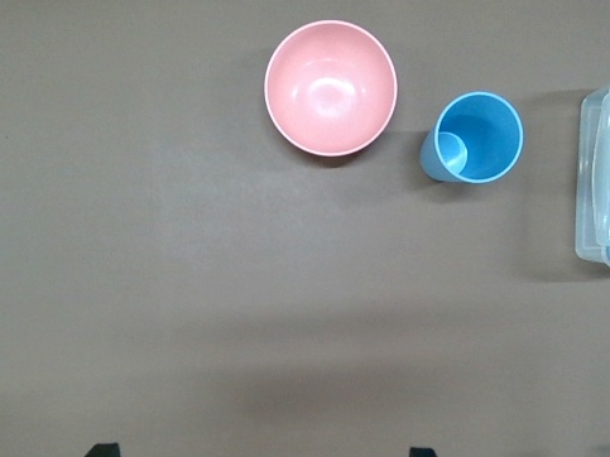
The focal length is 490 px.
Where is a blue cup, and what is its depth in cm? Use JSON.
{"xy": [472, 145], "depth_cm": 53.7}
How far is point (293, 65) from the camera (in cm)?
51.8
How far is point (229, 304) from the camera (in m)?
0.56
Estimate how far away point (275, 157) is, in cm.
55.3
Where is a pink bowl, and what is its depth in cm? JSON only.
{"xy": [330, 78], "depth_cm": 53.3}
